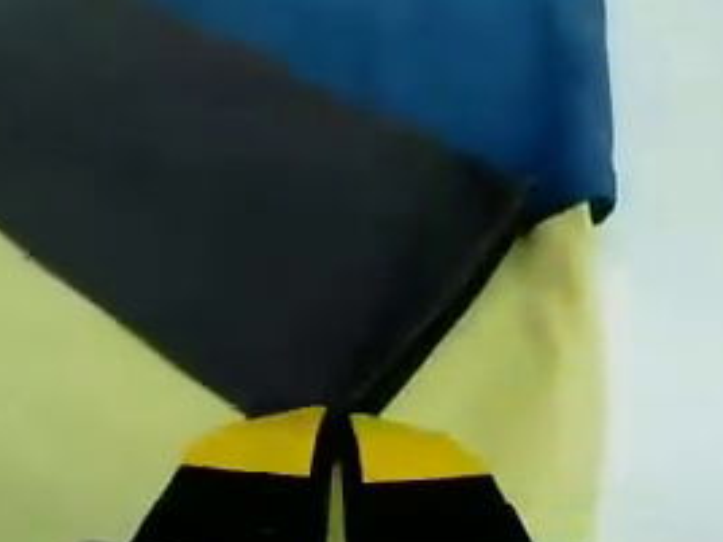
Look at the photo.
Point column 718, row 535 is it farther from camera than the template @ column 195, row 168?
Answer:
no
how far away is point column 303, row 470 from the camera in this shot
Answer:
about 9.4 cm
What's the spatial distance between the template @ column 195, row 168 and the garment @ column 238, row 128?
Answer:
about 1.8 cm
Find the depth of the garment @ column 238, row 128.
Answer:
about 16.4 cm
